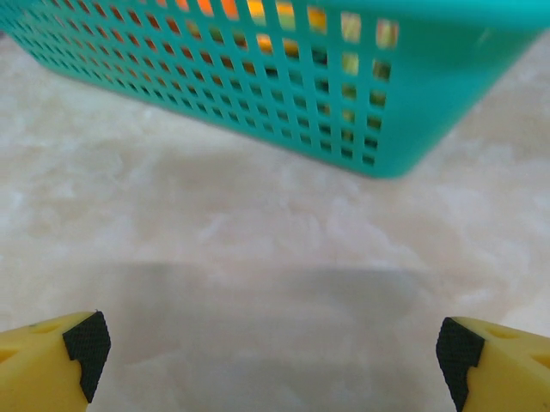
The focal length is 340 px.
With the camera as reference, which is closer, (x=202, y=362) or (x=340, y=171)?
(x=202, y=362)

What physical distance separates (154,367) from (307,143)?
0.121 m

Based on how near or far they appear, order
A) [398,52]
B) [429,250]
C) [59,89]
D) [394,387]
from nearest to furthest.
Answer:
1. [398,52]
2. [394,387]
3. [429,250]
4. [59,89]

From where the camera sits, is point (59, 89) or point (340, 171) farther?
point (59, 89)

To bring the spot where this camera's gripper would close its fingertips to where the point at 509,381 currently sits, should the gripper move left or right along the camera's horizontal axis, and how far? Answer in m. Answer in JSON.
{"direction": "right", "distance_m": 0.048}

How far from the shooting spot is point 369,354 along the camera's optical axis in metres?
0.128

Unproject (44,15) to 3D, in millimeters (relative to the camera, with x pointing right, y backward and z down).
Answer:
(-119, -177, -103)

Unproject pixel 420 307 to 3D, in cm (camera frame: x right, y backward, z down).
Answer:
(6.1, -13.6, 4.0)

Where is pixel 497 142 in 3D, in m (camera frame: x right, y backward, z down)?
(0.125, -0.183, -0.037)

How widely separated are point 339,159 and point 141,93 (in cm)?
13.2

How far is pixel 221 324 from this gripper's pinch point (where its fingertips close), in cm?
5.2

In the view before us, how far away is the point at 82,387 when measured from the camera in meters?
0.085

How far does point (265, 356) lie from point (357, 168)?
9.8 centimetres

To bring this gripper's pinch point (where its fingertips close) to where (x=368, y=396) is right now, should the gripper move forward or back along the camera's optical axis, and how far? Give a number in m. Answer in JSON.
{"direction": "forward", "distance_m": 0.026}

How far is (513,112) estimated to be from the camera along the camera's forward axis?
0.195 m

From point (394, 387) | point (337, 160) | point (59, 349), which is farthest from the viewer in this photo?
point (337, 160)

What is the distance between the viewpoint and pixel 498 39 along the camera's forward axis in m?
0.080

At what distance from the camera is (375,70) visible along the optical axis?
0.357ft

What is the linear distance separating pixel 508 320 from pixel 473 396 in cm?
6.8

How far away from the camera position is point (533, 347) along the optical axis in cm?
7.3

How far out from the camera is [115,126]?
0.217 meters

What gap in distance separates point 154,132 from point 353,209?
0.429ft

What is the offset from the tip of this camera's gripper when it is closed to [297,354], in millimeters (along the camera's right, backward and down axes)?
(10, -36, 22)

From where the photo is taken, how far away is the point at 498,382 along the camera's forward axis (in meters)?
0.071

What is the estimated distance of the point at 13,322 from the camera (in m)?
0.147

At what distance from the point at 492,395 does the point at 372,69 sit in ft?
0.305

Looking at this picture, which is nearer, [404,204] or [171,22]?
[171,22]
